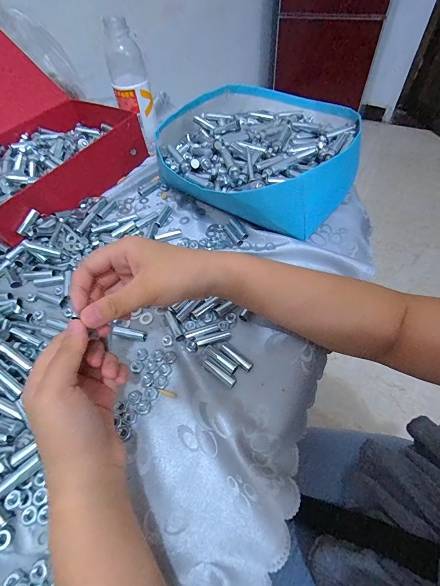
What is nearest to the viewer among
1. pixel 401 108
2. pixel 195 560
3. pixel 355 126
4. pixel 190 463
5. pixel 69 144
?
pixel 195 560

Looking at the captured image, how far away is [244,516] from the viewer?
0.741 ft

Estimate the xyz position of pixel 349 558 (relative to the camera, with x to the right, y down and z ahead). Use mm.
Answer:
(148, 304, 323)

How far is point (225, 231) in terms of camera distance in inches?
16.21

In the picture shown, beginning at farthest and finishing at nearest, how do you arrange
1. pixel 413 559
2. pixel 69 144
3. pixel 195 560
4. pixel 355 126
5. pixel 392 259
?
1. pixel 392 259
2. pixel 69 144
3. pixel 355 126
4. pixel 413 559
5. pixel 195 560

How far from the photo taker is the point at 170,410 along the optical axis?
27.7cm

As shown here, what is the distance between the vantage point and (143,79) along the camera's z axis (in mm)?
523

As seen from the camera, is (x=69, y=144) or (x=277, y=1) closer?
(x=69, y=144)

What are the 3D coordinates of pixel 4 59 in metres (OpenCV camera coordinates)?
(-0.381, -0.413, 0.499)

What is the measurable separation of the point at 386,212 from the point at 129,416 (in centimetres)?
169.1

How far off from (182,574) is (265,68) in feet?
7.45

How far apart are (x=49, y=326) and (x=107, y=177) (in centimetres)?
29.1

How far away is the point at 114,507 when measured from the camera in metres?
0.18

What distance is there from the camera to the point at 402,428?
925mm

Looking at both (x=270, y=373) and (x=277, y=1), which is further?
(x=277, y=1)

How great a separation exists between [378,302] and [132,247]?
23.9cm

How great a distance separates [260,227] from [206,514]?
0.33m

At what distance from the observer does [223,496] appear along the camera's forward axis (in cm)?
23.5

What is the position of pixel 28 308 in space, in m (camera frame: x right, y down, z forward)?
(-0.243, 0.019, 0.357)

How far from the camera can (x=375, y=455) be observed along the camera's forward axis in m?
0.38

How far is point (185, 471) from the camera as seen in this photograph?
0.814 ft

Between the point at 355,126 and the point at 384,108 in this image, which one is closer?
the point at 355,126

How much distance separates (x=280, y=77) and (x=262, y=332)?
2238mm
